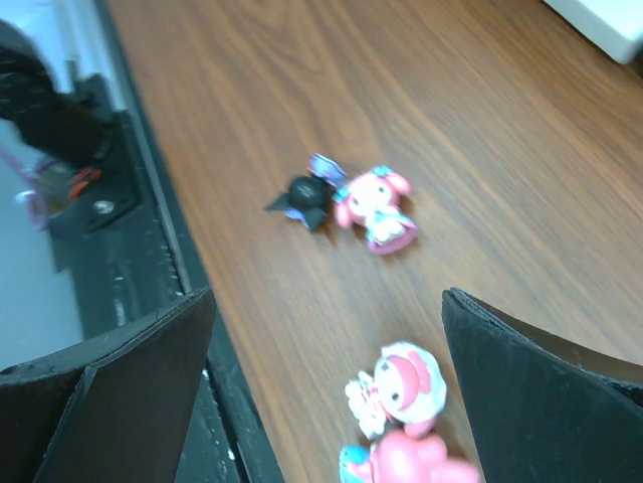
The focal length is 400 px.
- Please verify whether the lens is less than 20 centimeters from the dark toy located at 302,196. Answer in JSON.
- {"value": false}
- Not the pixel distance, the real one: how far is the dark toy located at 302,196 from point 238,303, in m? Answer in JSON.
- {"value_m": 0.107}
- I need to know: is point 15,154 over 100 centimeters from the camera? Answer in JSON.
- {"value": false}
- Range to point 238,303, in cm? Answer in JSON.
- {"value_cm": 33.5}
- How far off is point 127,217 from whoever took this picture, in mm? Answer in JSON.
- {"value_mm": 396}
